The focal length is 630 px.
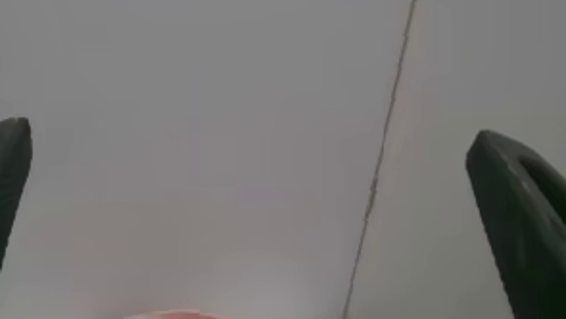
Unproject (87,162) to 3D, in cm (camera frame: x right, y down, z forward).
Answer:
(-16.6, 0.2, 51.0)

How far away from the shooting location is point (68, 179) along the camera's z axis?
20.15 inches

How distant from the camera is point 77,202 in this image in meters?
0.52

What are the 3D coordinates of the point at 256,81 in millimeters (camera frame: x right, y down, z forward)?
(-24, -65, 528)

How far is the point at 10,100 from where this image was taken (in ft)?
1.53

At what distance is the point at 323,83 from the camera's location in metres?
0.55

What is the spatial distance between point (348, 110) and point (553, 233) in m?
0.47

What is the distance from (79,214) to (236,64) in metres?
0.19

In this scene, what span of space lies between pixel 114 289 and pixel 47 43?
0.801 feet

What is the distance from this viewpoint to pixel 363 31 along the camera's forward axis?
0.54 metres

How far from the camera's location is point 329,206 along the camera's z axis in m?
0.61

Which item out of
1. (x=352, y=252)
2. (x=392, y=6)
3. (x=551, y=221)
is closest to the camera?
(x=551, y=221)

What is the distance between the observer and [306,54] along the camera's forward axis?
532 mm

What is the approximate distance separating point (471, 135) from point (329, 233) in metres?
0.16

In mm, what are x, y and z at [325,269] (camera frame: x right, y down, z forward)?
(41, 113, 647)

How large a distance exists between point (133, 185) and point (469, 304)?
0.42 meters

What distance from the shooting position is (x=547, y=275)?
0.10m

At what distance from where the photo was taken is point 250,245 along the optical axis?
60.3 cm

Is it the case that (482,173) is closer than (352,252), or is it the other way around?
(482,173)

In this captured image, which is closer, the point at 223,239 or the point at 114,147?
the point at 114,147

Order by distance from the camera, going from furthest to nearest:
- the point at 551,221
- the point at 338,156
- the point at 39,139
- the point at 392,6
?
the point at 338,156
the point at 392,6
the point at 39,139
the point at 551,221

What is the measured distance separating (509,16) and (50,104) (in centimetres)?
40.0

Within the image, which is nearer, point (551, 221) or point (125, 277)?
point (551, 221)
